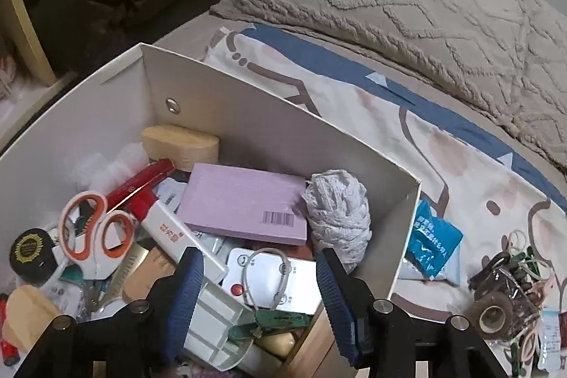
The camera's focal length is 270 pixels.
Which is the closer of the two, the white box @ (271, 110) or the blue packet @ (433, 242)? It's the white box.
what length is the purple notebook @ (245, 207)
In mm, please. Around 90 mm long.
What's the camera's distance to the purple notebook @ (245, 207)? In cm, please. Approximately 19.9 cm.
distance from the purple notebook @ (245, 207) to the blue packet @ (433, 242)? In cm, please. I get 18.8 cm.
